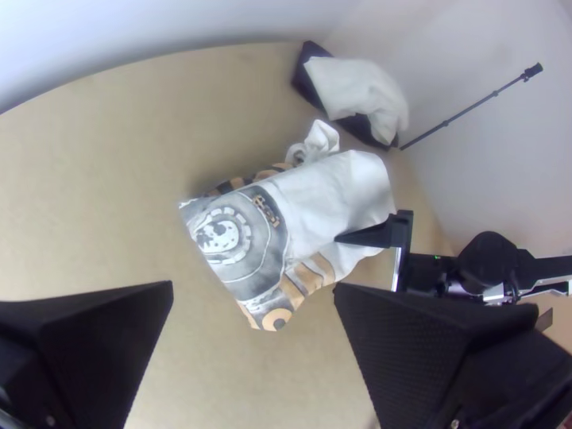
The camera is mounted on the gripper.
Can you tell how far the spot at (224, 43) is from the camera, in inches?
23.0 in, roughly.
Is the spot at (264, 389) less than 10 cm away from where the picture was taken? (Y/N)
N
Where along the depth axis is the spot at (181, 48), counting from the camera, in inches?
Approximately 19.7 in.
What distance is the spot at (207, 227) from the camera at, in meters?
Maybe 0.279 m.
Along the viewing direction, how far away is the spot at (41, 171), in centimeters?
I'd say 21.9 cm.
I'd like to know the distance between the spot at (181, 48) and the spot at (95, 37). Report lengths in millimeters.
It comes to 220 mm.
